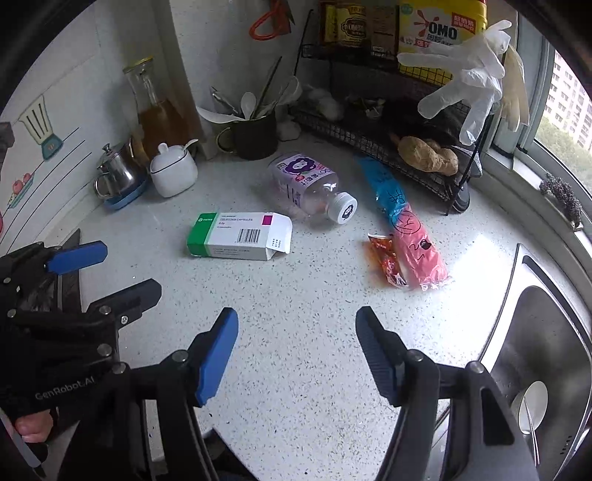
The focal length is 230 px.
[INFO] pixel <316, 248> distance from viewpoint: 0.281 m.
[INFO] estimated depth of pixel <217, 208>: 0.337 m.
[INFO] pixel <301, 420> camera distance: 0.171 m.
[INFO] distance camera to pixel <423, 338>: 0.204 m.
[INFO] straight-line distance pixel <316, 248> to pixel <137, 278>: 0.264 m.
[INFO] line length pixel <423, 338> to pixel <217, 208>: 0.335 m.
[INFO] farther one between pixel <274, 154> and pixel <366, 262>: Pixel <274, 154>.
[INFO] pixel <301, 420>–pixel <274, 154> distance: 0.430 m.
